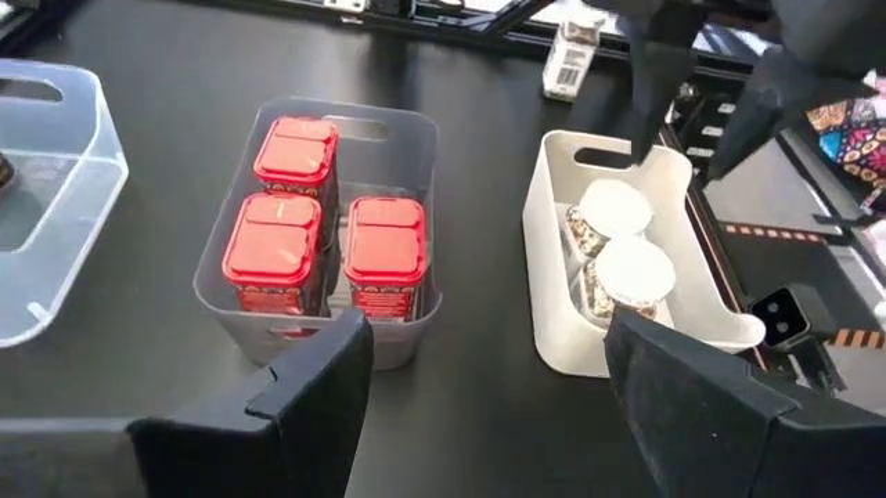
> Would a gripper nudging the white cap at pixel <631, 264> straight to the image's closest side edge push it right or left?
right
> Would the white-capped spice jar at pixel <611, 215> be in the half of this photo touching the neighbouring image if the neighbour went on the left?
no
